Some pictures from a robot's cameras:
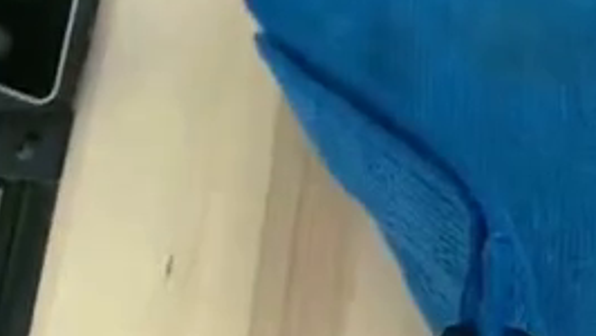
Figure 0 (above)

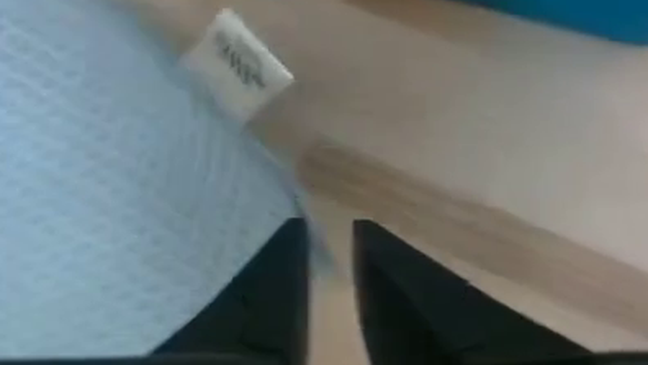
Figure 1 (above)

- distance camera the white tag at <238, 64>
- 0.177 metres
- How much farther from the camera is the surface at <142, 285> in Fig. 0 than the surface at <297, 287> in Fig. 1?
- 0.132 metres
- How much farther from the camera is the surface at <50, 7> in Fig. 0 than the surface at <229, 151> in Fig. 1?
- 0.043 metres
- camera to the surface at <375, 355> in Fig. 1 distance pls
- 0.092 metres
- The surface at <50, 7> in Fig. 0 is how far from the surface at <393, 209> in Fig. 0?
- 0.115 metres
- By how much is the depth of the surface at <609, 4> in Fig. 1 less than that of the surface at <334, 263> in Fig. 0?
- 0.041 metres
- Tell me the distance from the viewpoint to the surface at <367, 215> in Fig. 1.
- 0.175 metres
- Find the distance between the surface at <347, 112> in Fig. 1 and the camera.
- 0.176 metres
